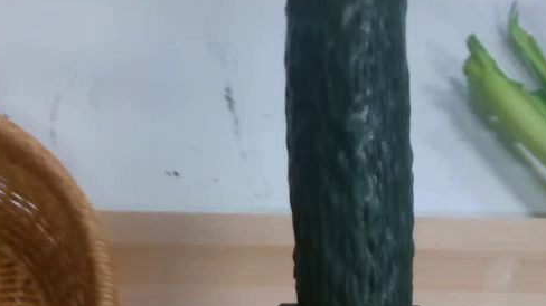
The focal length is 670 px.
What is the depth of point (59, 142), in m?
0.427
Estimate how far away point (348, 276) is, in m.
0.146
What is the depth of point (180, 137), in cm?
42.6
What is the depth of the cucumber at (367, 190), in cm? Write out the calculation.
Physical span ~ 2.8 cm
Opposite edges: (289, 192), (412, 189)
Span in the image = sqrt((412 - 289)**2 + (192 - 189)**2) = 123 px
Distance = focal length * physical span / span in the image = 670 * 2.8 / 123 = 15.3 cm
